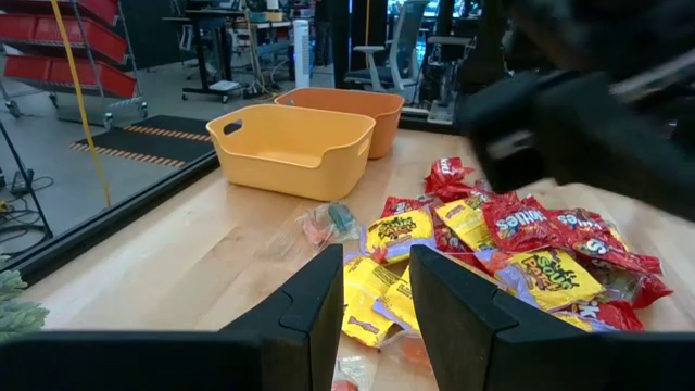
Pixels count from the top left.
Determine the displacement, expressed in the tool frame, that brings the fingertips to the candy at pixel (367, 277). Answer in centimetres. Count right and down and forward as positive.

0.4, 10.9, 16.2

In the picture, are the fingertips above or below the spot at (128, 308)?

above

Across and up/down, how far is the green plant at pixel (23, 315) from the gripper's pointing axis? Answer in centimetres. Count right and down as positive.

-17.2, 5.7

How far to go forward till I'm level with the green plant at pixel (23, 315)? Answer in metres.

0.045

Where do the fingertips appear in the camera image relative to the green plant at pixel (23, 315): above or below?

above

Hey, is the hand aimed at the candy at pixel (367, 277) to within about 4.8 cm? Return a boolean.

false

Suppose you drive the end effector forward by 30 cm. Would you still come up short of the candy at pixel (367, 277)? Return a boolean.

false

